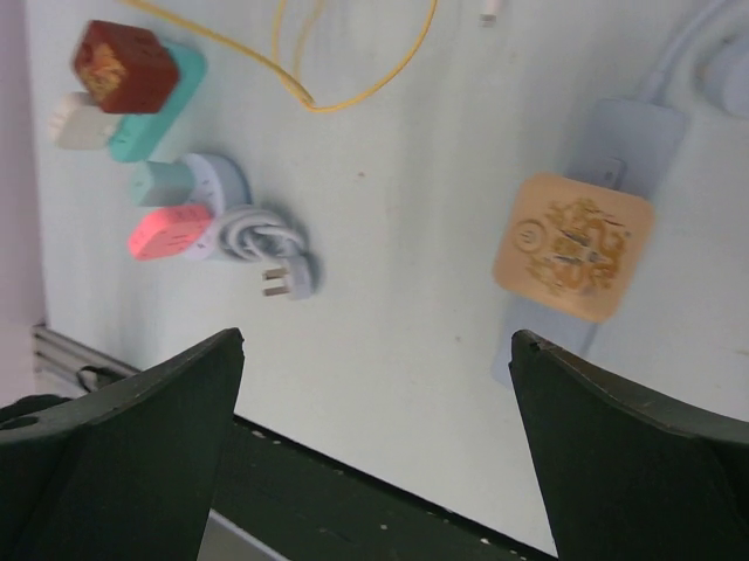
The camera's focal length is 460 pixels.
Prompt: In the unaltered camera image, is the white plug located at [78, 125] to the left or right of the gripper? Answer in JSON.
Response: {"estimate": "left"}

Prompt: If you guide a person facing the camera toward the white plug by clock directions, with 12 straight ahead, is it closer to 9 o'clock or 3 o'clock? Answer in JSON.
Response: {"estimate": "3 o'clock"}

